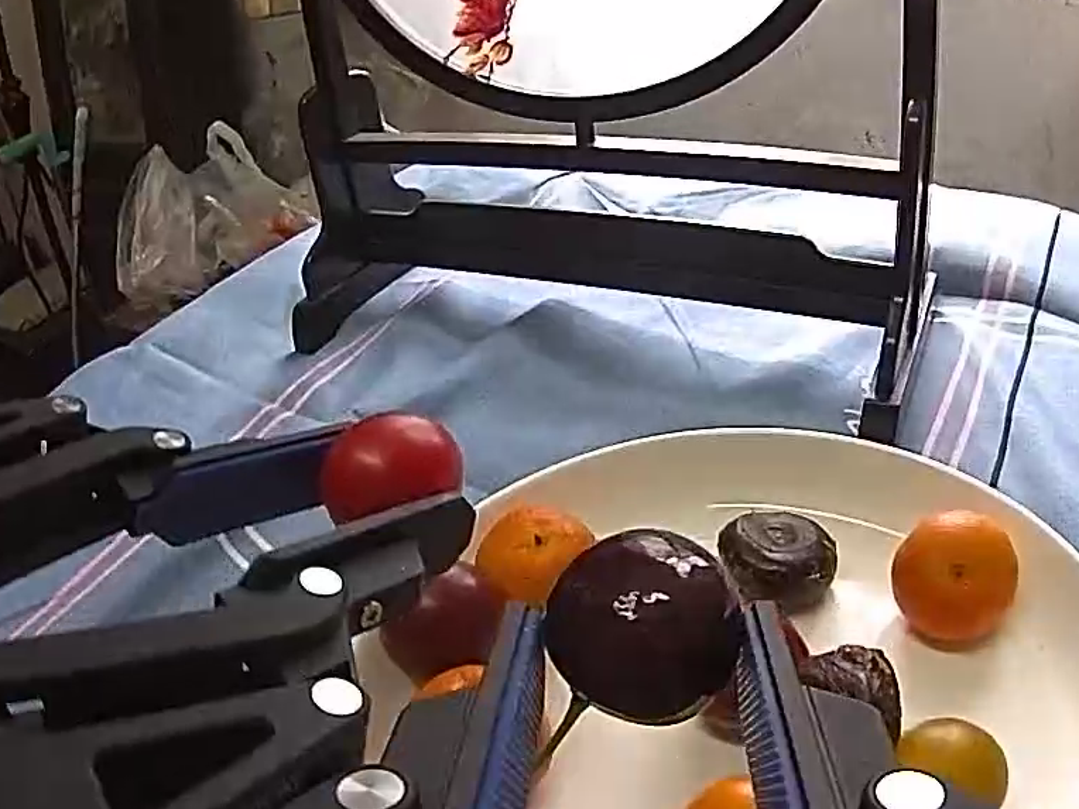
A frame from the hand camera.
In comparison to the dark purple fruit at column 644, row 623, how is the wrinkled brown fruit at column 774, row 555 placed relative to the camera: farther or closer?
farther
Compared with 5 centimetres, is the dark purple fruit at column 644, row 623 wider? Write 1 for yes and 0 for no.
0
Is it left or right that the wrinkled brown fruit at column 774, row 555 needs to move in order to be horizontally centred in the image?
left
